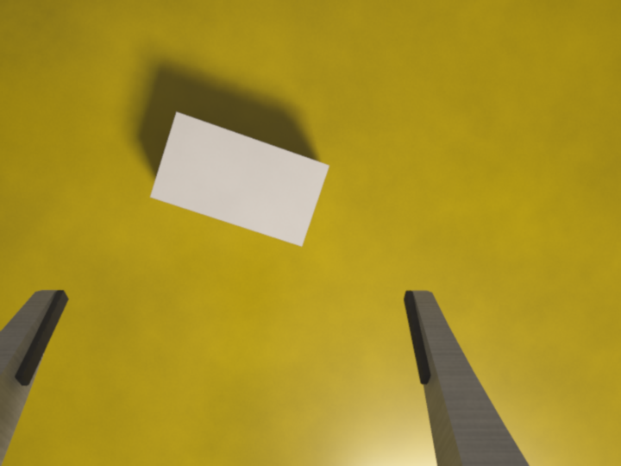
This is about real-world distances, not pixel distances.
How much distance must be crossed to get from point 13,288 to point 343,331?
187mm

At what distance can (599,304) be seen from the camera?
0.929ft

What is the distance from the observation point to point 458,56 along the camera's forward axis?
0.847 feet

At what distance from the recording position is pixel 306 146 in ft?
0.840

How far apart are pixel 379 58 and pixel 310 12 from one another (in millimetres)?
46

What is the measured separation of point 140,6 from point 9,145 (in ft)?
0.333

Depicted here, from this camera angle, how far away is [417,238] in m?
0.268

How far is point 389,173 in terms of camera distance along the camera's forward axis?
262 mm

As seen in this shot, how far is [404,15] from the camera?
0.253 meters

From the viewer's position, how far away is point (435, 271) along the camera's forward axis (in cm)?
27.1

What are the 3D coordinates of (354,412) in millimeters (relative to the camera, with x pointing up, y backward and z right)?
(-110, -276, 27)

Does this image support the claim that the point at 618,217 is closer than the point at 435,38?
No

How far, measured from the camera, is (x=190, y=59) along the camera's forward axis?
24.5 centimetres

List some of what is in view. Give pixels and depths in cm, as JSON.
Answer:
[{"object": "block", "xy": [239, 179], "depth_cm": 22.7}]

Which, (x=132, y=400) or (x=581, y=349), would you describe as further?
(x=581, y=349)

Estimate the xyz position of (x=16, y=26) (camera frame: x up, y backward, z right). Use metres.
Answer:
(0.108, -0.236, -0.153)

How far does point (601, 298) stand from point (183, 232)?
0.258m

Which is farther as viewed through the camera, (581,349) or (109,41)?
(581,349)
